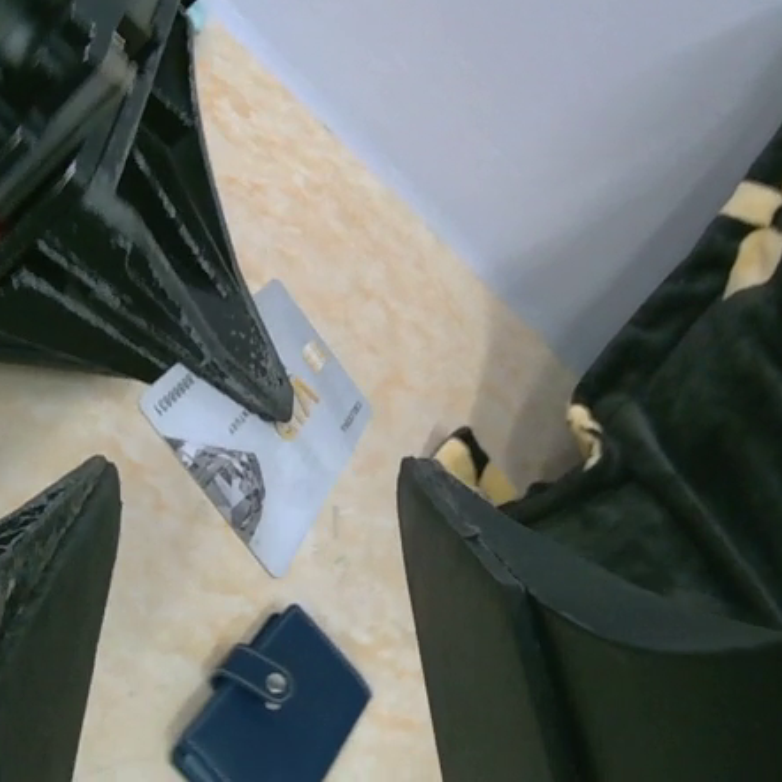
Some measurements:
(1) To get the pale grey credit card at (262, 464) out of the picture by the longest sideways route, do I slide it left or right?
Solution: right
(2) Would the card holder at (268, 729) have to move rightward in the picture to reach its centre?
Solution: yes
(3) Which half of the photo would you search to find the part of the card holder at (268, 729), right or left?
Solution: left
